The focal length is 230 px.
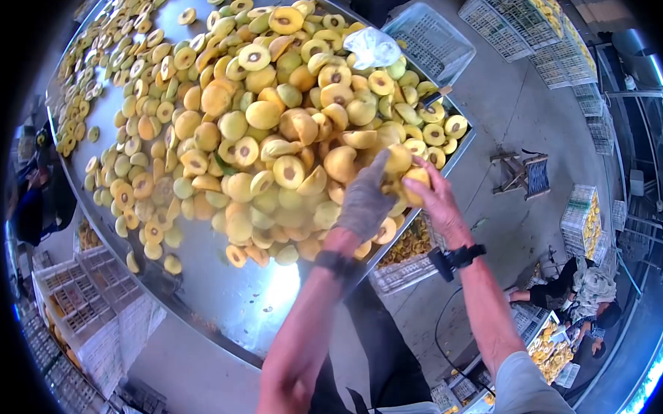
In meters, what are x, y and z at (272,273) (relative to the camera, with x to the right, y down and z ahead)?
(-0.175, 0.190, 0.623)

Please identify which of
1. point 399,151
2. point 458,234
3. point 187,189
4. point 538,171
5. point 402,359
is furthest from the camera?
point 538,171

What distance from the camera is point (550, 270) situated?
1.191 metres

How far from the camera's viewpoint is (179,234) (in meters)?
0.570

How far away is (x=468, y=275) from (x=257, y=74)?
0.614m

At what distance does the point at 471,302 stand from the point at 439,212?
0.174 m

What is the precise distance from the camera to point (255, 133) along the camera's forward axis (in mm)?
497

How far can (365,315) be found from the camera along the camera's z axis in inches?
23.63

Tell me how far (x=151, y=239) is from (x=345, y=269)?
62.0 centimetres

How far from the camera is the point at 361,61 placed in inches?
16.24

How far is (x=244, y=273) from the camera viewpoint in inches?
24.16

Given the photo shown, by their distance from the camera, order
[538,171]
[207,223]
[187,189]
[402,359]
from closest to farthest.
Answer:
[402,359], [187,189], [207,223], [538,171]

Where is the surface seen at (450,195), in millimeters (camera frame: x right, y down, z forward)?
(213, -23, 370)

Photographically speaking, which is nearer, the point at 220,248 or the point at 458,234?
the point at 458,234

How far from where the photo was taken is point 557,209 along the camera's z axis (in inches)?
46.28

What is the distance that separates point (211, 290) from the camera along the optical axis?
606 mm

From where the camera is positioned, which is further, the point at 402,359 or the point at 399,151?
the point at 402,359

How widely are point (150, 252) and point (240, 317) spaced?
36.7cm

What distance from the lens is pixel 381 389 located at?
0.433m

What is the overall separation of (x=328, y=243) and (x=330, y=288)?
6.7 cm

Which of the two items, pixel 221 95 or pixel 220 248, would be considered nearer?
pixel 221 95

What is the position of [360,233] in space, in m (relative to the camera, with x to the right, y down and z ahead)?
(0.041, 0.037, 0.314)

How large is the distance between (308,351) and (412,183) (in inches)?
12.34
